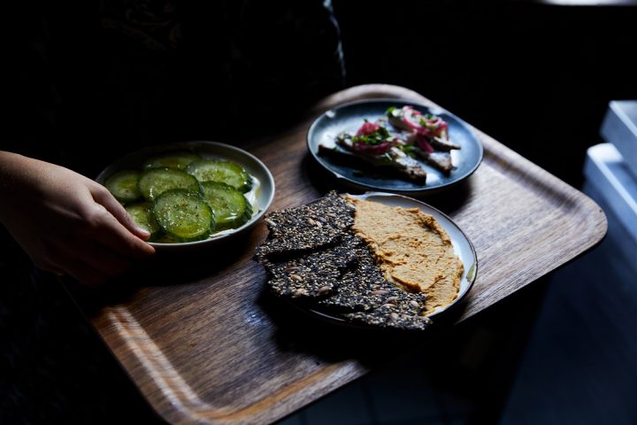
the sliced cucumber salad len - 13.4 cm.
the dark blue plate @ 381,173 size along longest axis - 17.9 cm.
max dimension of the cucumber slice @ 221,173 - 6.1 cm.
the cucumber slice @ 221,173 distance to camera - 75.8 cm.
